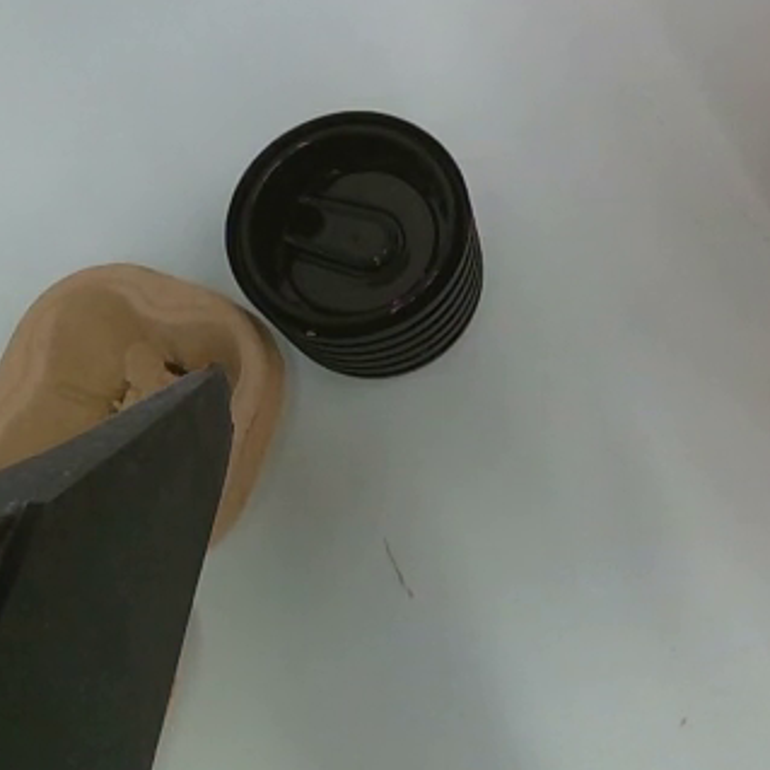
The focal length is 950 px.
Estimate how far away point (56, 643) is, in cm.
9.4
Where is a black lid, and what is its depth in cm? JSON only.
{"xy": [353, 249], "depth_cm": 35.7}
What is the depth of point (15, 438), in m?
0.35
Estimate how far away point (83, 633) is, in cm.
9.9
